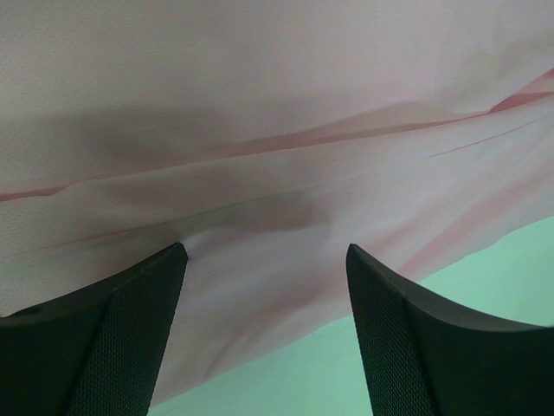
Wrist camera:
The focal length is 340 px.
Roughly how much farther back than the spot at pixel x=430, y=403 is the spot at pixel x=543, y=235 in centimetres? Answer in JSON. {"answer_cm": 21.5}
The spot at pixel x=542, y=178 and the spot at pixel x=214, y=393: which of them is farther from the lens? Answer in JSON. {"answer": "spot at pixel x=542, y=178"}
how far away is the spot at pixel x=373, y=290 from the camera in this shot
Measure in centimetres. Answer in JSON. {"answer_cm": 10.8}
